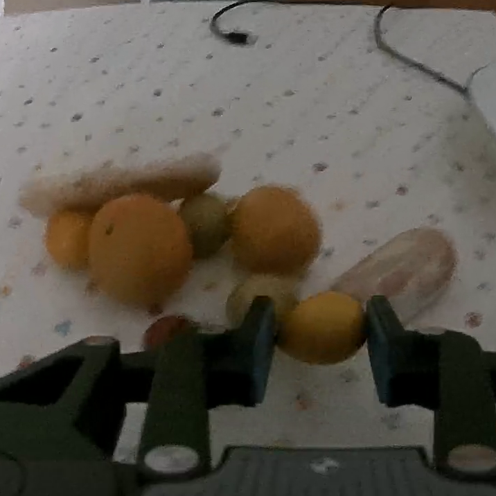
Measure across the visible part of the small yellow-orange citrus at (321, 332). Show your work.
Real size ≈ 2.1 cm
Edge pixels: (321, 292), (321, 365)
Apparent size = 365 - 292 = 73 px
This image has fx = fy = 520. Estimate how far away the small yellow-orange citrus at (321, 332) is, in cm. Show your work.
Depth = focal length * real size / apparent size = 520 * 2.1 / 73 = 15.0 cm
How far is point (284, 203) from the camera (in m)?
0.203
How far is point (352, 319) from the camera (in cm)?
13.9
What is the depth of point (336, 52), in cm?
42.0
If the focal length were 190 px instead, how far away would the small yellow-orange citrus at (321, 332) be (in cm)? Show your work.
Depth = focal length * real size / apparent size = 190 * 2.1 / 73 = 5.5 cm
